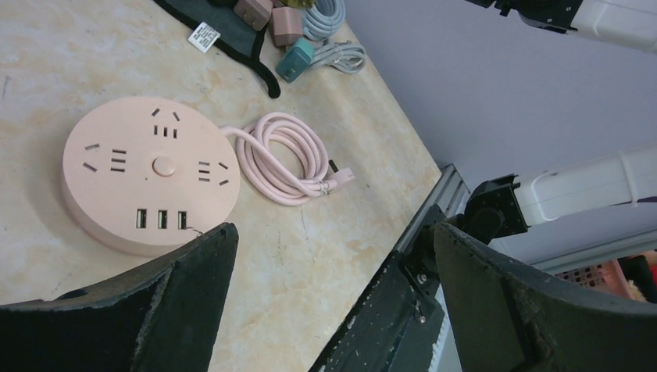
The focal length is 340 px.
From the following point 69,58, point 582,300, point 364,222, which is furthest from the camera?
point 364,222

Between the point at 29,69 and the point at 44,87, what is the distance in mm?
14

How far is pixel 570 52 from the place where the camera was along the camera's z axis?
23.46 inches

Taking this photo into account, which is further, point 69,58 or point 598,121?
point 598,121

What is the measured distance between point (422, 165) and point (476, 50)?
0.26 m

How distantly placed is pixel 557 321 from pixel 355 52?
1.777 ft

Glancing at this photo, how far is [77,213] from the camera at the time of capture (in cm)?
19.9

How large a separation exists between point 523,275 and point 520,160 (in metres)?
0.71

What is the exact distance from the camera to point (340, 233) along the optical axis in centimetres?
38.6

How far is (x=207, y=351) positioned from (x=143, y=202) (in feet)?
0.42

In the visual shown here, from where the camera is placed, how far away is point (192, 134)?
24.8 cm

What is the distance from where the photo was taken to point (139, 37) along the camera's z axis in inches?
11.92

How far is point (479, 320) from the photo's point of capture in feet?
0.33

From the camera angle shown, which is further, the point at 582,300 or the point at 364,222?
the point at 364,222

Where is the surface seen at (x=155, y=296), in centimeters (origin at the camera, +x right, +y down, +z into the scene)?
(-4.2, 2.7, 8.3)

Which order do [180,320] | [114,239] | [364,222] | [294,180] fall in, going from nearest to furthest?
[180,320], [114,239], [294,180], [364,222]

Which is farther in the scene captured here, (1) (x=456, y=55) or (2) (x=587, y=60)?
(1) (x=456, y=55)

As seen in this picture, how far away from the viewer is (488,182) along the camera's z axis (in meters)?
0.45

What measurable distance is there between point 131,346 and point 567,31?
1.444 ft

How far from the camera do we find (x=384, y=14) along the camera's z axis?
72.4cm

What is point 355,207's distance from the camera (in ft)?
1.40

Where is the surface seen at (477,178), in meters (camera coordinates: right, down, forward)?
(0.336, -0.017, 0.753)

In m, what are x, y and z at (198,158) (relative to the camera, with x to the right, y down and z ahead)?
(-0.094, -0.020, 0.244)
